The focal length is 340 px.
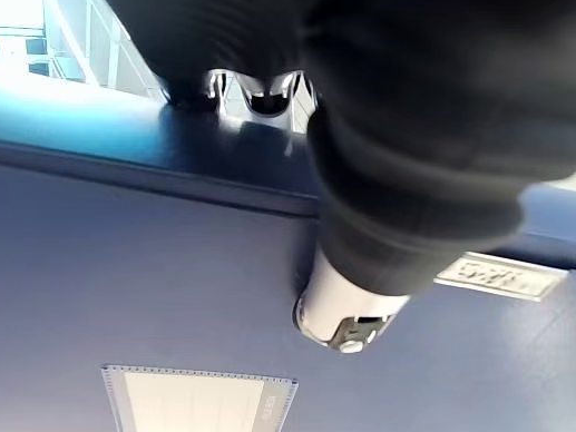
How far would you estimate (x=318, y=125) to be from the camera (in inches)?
2.68

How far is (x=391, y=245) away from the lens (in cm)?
6.2

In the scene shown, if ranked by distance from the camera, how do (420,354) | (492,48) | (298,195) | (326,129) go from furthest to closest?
(420,354), (298,195), (326,129), (492,48)

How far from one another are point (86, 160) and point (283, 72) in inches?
2.05

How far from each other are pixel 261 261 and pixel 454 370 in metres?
0.08

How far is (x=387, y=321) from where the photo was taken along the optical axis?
85 mm

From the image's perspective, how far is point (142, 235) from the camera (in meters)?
0.10

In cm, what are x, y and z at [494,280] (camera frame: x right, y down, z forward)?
(6.1, 1.9, 9.4)

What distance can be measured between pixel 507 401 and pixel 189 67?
0.526 feet

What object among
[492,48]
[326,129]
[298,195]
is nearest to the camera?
[492,48]

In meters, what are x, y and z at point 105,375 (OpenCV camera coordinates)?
(-0.068, 0.060, 0.129)

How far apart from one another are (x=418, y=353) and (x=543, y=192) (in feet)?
0.22

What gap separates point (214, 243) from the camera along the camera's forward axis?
0.10 metres

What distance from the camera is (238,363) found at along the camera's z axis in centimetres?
11.9

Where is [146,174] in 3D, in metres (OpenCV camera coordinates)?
(-0.034, -0.010, 0.088)

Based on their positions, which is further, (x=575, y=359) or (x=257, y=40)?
(x=575, y=359)

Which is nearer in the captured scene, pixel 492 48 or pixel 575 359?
pixel 492 48

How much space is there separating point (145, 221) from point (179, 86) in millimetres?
36

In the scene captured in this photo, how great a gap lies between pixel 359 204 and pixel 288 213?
0.03 metres

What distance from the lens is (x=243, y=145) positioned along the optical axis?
0.10m

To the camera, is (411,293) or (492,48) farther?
(411,293)

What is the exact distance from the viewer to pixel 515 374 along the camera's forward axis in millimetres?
114

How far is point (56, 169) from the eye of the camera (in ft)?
0.29
